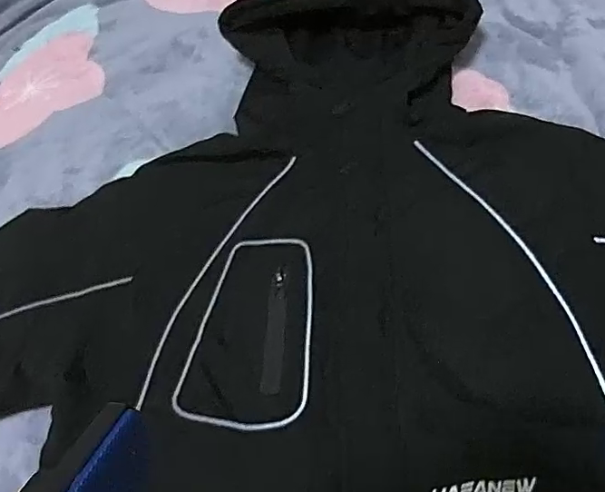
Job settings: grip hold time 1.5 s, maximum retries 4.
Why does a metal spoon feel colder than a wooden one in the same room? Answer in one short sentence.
Metal conducts heat away from your hand faster than wood does.
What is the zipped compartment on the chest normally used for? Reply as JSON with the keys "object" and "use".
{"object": "zipped chest pocket", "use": "keeping small personal items secure"}
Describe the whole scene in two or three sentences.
A black hooded jacket with pale piping is spread out on a soft grey fabric with pink floral shapes. It has a zipped chest pocket outlined in the same pale trim, and part of some light lettering shows near the bottom edge. A blue and black object pokes into the lower left corner.
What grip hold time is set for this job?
1.5 s
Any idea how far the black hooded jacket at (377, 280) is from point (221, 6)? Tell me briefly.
It's about 49.2 centimetres.
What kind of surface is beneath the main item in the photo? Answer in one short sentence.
It is a soft, plush-looking grey fabric, like a blanket.
